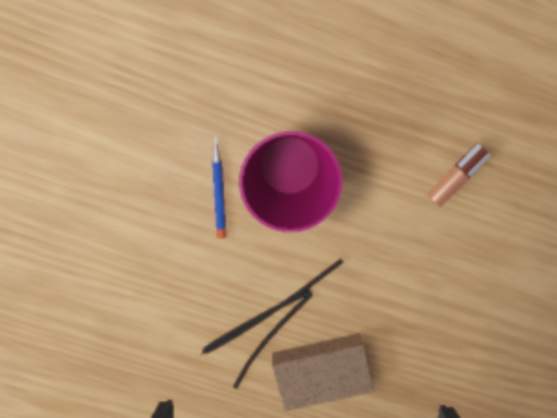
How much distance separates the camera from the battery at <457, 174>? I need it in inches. Around 20.1 in.
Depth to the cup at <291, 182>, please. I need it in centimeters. Its depth is about 52.9 cm.
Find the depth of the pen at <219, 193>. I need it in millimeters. 527 mm.
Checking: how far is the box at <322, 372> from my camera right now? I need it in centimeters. Somewhere near 55.6 cm.
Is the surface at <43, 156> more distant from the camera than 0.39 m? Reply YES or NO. YES
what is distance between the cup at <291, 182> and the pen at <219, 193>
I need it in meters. Approximately 0.069 m.
